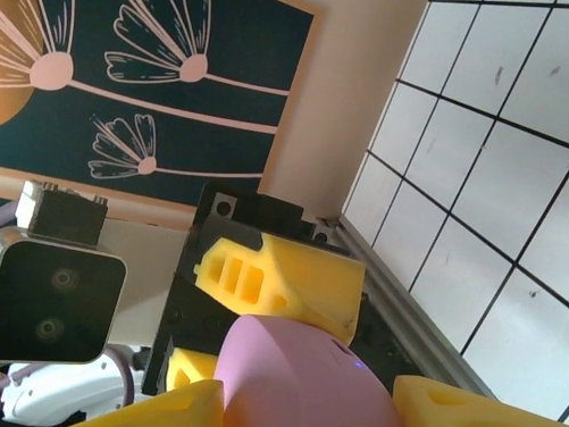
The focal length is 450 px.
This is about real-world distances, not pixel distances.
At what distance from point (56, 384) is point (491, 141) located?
1.418ft

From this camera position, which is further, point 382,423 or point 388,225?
point 388,225

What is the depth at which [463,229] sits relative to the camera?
426 mm

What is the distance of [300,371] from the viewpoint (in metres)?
0.08

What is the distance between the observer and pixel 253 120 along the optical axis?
25.67 inches

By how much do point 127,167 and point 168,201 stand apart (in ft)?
0.24

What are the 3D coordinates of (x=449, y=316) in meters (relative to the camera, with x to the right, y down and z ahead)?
(0.158, 0.099, 0.420)

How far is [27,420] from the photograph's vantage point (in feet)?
1.22

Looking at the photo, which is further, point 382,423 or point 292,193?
point 292,193

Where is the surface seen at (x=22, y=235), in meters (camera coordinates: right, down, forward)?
(-0.086, 0.007, 0.149)

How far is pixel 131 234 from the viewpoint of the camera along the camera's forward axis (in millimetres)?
181

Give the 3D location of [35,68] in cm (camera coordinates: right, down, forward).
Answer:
(-30.3, -17.6, 56.4)

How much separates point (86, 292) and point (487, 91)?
41.1 centimetres

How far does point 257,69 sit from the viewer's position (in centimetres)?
62.6

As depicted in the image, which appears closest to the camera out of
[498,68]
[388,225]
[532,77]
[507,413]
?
[507,413]

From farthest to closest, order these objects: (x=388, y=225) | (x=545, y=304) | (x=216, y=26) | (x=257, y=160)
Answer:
(x=257, y=160) → (x=216, y=26) → (x=388, y=225) → (x=545, y=304)

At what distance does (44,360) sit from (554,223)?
1.136 ft

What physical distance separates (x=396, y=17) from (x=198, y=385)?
0.65 m

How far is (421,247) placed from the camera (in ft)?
1.57

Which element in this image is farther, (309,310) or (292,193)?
(292,193)

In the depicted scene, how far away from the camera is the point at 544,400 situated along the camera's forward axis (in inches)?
12.32

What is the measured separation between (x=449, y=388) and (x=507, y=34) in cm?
44.0

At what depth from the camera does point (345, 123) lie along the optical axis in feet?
2.23
